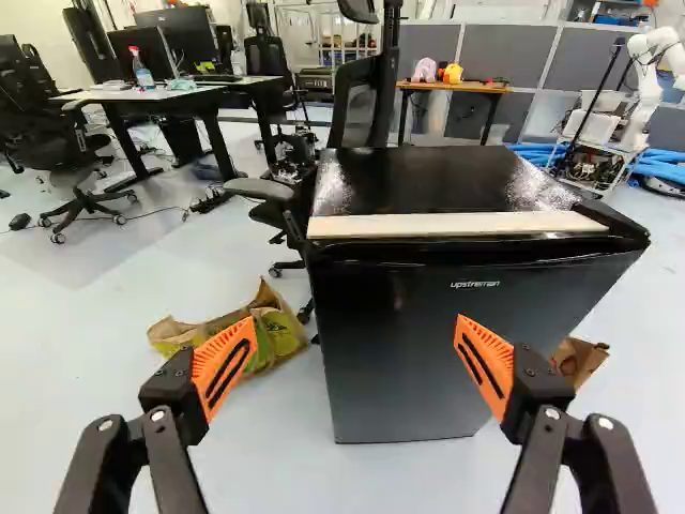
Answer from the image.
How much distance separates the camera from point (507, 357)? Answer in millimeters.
133 millimeters.
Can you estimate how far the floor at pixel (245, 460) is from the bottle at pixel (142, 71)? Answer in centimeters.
219.8 centimeters.
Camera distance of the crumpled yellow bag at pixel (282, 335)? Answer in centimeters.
98.9 centimeters.
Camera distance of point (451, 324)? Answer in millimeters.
419 millimeters.
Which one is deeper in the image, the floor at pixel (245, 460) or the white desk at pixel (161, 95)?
The white desk.
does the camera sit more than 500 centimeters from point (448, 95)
No.
